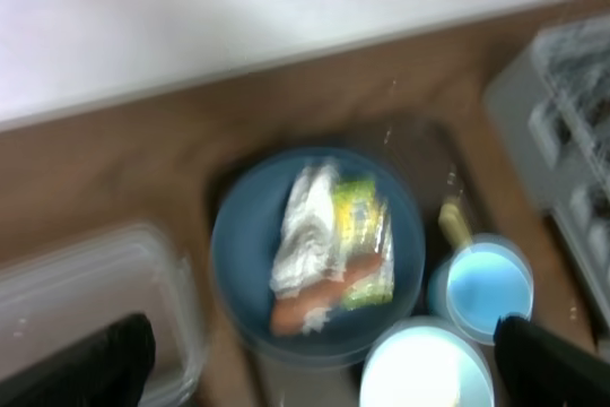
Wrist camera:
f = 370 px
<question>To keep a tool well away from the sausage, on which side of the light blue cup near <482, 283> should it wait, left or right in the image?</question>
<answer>Right.</answer>
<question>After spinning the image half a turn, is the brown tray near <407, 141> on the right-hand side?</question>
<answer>No.</answer>
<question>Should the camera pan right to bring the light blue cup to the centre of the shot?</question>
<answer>Yes.</answer>
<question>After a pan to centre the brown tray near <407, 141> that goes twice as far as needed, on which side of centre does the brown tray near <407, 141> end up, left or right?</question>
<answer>Left.</answer>
